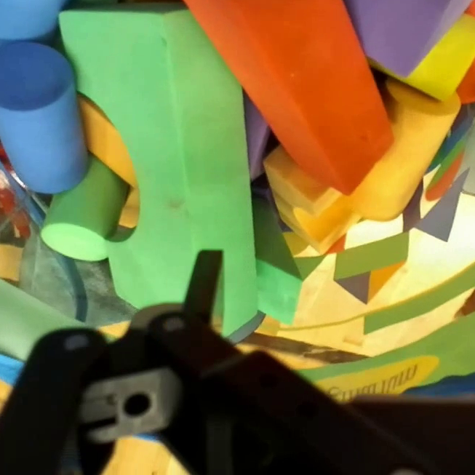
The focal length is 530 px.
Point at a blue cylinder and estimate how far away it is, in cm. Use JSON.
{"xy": [25, 72], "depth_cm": 23.7}
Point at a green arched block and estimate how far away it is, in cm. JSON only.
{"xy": [157, 79], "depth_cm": 21.9}
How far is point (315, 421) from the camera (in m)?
0.08
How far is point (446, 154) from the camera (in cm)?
30.2
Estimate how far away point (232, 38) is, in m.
0.19
